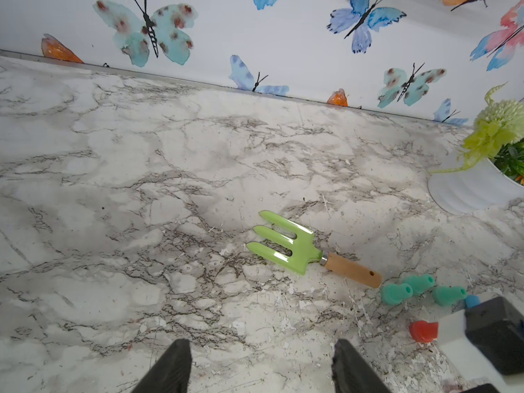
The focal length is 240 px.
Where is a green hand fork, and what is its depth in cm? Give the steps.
Location: (305, 253)
Opposite edges: (253, 228), (379, 285)
Size in the image = √((379 - 253)² + (285 - 228)²) = 138 px
Real size ≈ 18.9 cm
Depth = focal length × real size / size in the image = 240 × 18.9 / 138 = 32.9 cm
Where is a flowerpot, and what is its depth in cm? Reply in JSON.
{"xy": [464, 191], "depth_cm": 41.3}
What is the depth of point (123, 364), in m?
0.240
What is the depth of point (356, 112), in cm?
53.6
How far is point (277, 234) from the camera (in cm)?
34.1
